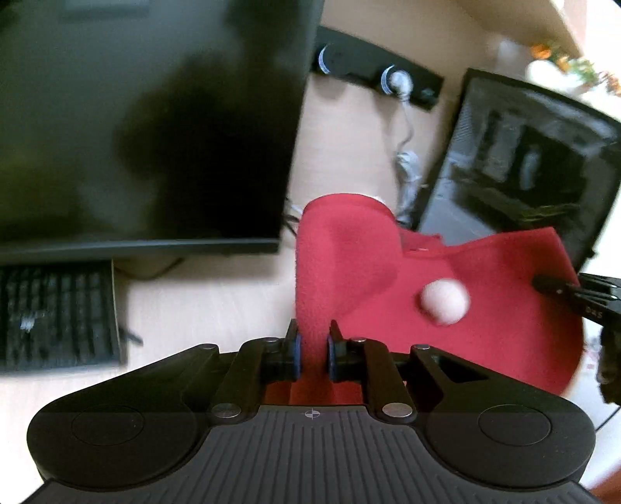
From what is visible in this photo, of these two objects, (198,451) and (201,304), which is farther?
(201,304)

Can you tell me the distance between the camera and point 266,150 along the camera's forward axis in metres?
0.253

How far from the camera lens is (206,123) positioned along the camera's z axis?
0.217 meters

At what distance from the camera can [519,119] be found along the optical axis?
1.139 feet

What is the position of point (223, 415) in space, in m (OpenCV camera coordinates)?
(-0.020, 0.035, 0.062)

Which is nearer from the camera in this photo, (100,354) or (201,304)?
(100,354)

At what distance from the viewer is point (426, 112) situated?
51.4 centimetres

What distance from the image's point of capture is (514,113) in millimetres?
351

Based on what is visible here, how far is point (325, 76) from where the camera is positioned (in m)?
0.418

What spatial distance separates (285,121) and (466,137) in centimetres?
40.5

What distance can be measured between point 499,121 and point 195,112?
49.0 centimetres

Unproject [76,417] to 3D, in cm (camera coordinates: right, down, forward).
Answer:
(-5.7, 3.7, 4.9)

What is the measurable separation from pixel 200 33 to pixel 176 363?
0.814 feet

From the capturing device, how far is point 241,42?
19.2 cm

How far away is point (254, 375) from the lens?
0.270 feet

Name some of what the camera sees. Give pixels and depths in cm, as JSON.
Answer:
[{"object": "desk", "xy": [217, 295], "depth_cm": 36.5}]

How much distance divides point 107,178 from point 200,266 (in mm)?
215

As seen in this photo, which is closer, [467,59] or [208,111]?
[208,111]
